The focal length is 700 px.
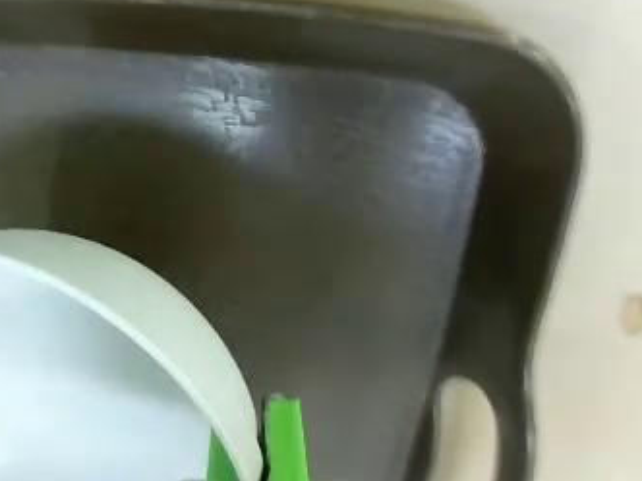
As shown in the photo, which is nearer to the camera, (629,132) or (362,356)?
(629,132)

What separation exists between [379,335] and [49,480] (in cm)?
10.4

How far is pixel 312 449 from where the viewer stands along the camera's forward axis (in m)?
0.23

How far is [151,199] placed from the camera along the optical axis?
0.630 ft

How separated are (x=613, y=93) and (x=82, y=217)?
0.506 ft

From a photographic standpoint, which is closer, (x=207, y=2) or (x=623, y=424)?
(x=207, y=2)

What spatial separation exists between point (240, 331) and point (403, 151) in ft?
0.24

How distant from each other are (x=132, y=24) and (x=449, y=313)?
0.12 m

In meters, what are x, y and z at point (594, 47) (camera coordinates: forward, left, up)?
(0.177, -0.075, 0.052)

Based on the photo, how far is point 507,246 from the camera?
185 millimetres

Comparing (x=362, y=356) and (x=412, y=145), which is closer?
(x=412, y=145)

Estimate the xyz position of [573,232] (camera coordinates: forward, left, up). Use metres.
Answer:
(0.199, -0.074, 0.002)

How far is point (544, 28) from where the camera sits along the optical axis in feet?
0.57

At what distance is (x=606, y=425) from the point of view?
22.7 centimetres

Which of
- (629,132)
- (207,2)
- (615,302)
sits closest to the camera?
(207,2)

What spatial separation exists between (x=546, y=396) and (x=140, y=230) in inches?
5.51

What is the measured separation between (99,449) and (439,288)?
105 mm

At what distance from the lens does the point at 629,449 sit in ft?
0.76

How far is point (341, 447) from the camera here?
0.744 feet

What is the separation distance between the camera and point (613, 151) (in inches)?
7.42

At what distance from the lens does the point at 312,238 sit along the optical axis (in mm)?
196

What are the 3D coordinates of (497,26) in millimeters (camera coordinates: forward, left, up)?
(175, -47, 56)

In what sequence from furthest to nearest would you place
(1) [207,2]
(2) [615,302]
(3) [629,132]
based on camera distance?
(2) [615,302] → (3) [629,132] → (1) [207,2]
